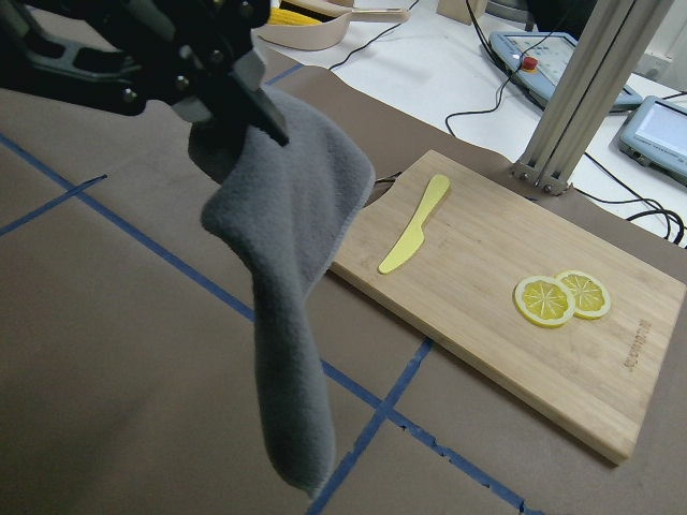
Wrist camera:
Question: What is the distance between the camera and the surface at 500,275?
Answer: 20.2 in.

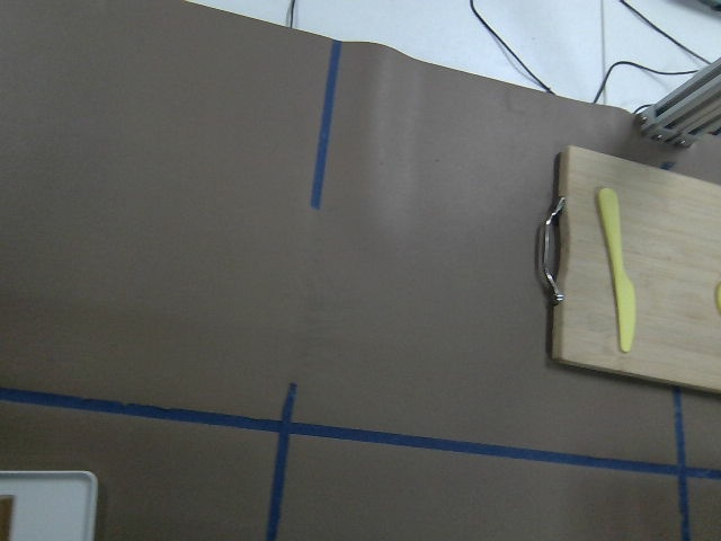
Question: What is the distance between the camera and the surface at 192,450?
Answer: 17.2 in.

